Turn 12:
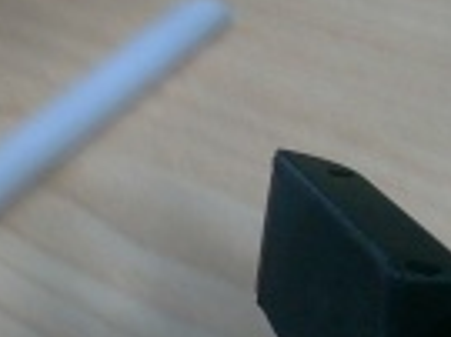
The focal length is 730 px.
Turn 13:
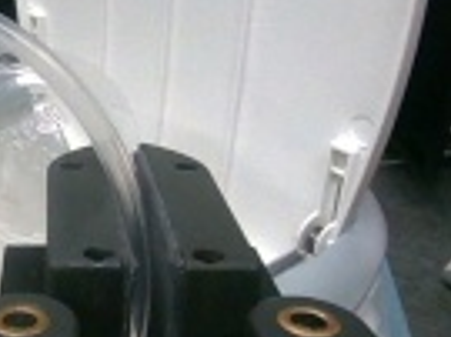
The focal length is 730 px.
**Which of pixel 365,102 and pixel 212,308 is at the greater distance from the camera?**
Pixel 365,102.

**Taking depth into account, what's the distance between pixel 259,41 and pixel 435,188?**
1855mm.

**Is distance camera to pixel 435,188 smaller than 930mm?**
No.

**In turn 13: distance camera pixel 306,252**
209mm.

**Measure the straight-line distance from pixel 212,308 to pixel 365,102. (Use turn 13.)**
125mm.

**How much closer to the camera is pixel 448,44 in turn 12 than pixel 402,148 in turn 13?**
1820mm.

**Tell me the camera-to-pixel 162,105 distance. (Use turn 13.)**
252mm.

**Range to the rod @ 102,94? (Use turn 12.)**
168mm.

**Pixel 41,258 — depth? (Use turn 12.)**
150mm.

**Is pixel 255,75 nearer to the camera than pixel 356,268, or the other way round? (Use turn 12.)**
Pixel 356,268.

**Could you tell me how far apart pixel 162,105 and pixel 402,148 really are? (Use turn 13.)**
1824mm.

